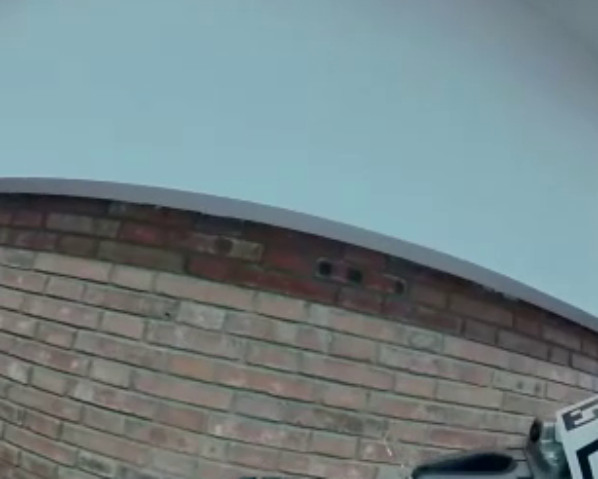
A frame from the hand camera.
What's the camera's distance to the spot at pixel [283, 407] (inches)? A rough figure will do. Spell it out. twenty-two inches
what is distance of the spot at pixel [145, 394] to the camera
Use inches. A rough figure will do. Spell it out. twenty-one inches
By what amount is the spot at pixel [22, 205] deeper than the spot at pixel [112, 415] (inches)? A rough figure will do. Spell it out. six inches
